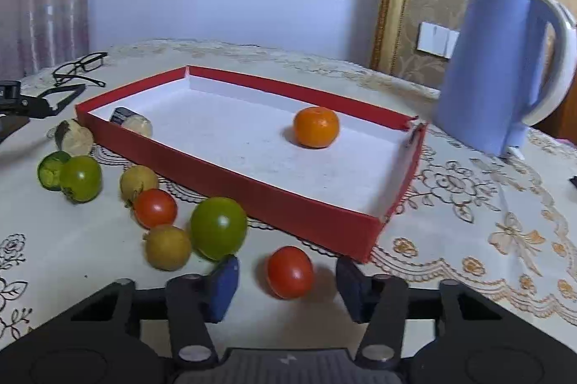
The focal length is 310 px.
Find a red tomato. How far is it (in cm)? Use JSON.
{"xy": [289, 272], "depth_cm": 14.9}
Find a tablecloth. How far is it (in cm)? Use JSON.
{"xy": [478, 202], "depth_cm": 24.9}
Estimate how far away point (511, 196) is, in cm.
26.3
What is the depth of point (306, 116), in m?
0.284
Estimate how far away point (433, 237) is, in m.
0.207
